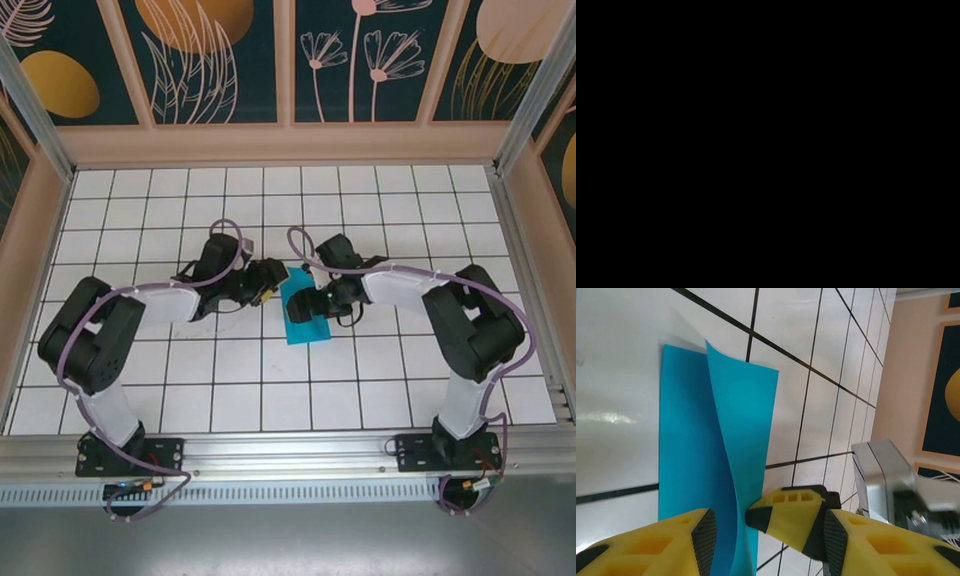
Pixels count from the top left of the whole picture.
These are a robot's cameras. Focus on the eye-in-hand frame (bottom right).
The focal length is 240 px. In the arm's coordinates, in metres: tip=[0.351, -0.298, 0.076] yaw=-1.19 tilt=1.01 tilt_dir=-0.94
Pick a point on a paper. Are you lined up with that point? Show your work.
Paper: pixel (690, 438)
Going straight down, the gripper lands at: (669, 480)
Offset right in the image ≈ 0.015 m
Offset up in the image ≈ 0.020 m
Image right, in the arm's axes = (cos(yaw), sin(yaw)) = (cos(-1.19), sin(-1.19)) = (0.372, -0.928)
Image up, in the arm's axes = (-sin(yaw), cos(yaw)) = (0.928, 0.372)
Move = offset right × image right + offset up × image up = 0.015 × (0.372, -0.928) + 0.020 × (0.928, 0.372) = (0.024, -0.006) m
New position = tip + move = (0.351, -0.298) + (0.024, -0.006) = (0.375, -0.304) m
Length of the move = √(0.024² + (-0.006)²) = 0.025 m
Lined up (within 0.02 m)? 0.025 ≥ 0.02, so no
